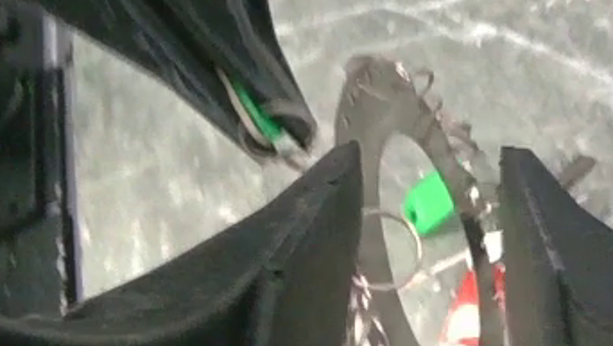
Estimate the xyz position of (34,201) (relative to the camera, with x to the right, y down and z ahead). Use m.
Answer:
(-0.159, 0.015, 0.514)

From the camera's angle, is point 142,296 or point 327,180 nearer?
point 142,296

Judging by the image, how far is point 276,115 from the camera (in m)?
0.193

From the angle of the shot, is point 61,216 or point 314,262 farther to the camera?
point 61,216

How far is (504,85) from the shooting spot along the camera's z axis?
0.388m

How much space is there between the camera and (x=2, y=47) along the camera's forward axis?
59.2 cm

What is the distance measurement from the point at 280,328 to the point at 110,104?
46.1cm

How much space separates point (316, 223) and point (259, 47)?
0.082 metres

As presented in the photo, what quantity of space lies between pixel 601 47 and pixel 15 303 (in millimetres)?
361

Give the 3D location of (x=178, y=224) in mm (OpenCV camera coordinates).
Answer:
(-68, 27, 463)

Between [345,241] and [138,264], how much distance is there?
0.345 m

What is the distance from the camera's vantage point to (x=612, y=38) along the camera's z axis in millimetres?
367

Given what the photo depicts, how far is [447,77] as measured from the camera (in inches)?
16.08

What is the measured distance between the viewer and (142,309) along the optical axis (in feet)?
0.258

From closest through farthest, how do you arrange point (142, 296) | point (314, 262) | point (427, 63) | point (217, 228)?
point (142, 296) → point (314, 262) → point (427, 63) → point (217, 228)

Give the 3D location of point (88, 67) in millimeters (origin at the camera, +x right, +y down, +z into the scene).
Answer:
(-144, -74, 560)

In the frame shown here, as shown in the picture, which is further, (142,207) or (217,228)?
(142,207)

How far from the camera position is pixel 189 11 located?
166 mm

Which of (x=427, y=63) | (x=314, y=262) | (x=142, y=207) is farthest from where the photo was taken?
(x=142, y=207)

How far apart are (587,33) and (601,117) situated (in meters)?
0.049

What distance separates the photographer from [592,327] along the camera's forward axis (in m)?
0.061

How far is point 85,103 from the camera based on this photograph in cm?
54.5

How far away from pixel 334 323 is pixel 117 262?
0.366 metres
